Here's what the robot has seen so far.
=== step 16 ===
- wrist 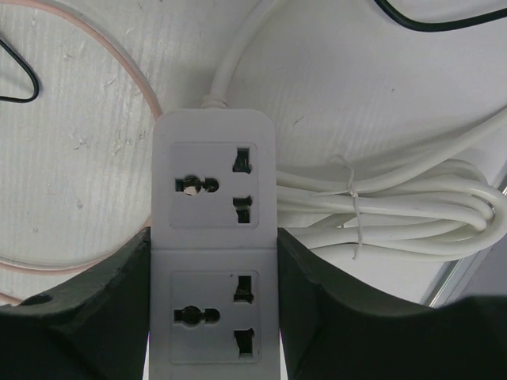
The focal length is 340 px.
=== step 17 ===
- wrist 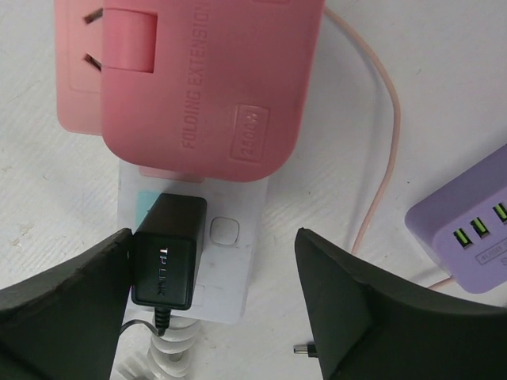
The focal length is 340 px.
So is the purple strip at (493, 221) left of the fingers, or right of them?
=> right
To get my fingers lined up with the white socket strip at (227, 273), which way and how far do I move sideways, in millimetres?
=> 7 mm right
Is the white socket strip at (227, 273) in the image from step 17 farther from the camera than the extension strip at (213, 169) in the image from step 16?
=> yep
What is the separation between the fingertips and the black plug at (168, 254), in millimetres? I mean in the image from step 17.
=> about 25 mm
